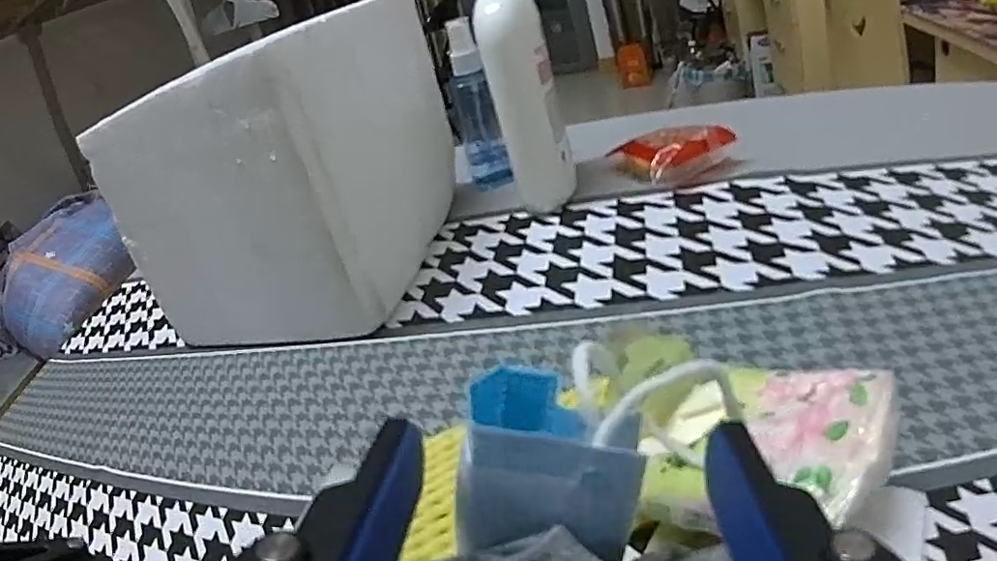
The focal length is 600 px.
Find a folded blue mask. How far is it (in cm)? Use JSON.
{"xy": [547, 480], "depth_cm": 11.2}
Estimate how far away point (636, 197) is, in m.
0.38
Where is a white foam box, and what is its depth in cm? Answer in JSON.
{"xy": [271, 190], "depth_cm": 26.1}
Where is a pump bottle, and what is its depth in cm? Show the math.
Location: (518, 75)
Edge pixels: (484, 67), (547, 48)
Size in pixels = sqrt((547 - 484)^2 + (67 - 48)^2) = 66 px
Actual size: about 4.0 cm
Depth = focal length * actual size / size in pixels = 600 * 4.0 / 66 = 36.4 cm
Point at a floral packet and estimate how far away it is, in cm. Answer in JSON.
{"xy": [828, 428], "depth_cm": 12.7}
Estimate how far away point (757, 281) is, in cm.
27.5
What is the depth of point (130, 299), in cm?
44.8
